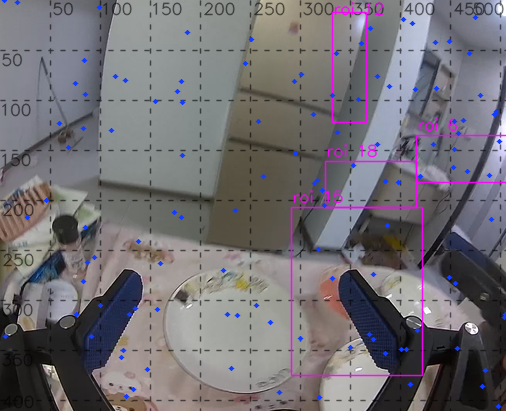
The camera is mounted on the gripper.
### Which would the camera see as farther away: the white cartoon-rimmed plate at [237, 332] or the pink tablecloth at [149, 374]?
the white cartoon-rimmed plate

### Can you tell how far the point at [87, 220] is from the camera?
0.342 m

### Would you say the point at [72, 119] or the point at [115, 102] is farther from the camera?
the point at [72, 119]

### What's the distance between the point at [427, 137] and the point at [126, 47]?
2.506 m

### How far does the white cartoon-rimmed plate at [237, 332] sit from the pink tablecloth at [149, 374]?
0.139 m

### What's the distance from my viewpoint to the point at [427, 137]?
1.667 m

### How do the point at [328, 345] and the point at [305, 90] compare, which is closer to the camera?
the point at [328, 345]

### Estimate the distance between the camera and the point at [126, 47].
1.133 m

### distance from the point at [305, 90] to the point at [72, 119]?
3.088 m

